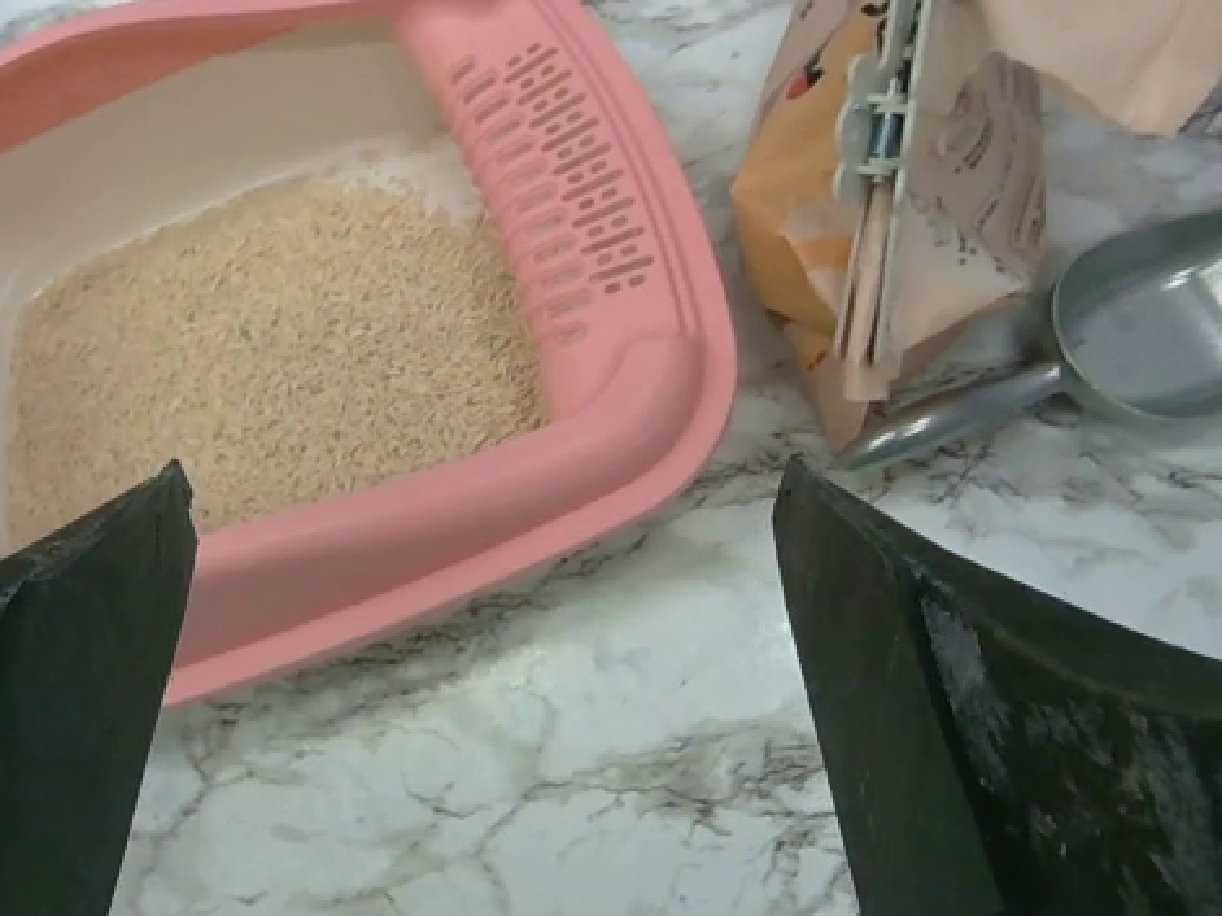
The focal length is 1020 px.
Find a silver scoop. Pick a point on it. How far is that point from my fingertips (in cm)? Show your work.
Where the fingertips would meet: pixel (481, 503), depth ≈ 14.9 cm
Silver scoop: pixel (1176, 323), depth ≈ 42.3 cm
Forward = object depth − fingertip depth = 42.3 − 14.9 = 27.4 cm
Right of the fingertips ≈ 28.0 cm
Down from the fingertips ≈ -3.9 cm
Straight-line distance = √(forward² + right² + down²) = √(27.4² + 28.0² + (-3.9)²) = 39.4 cm
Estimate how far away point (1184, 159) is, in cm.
45.2
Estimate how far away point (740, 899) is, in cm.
38.5
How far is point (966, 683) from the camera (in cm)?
8.7
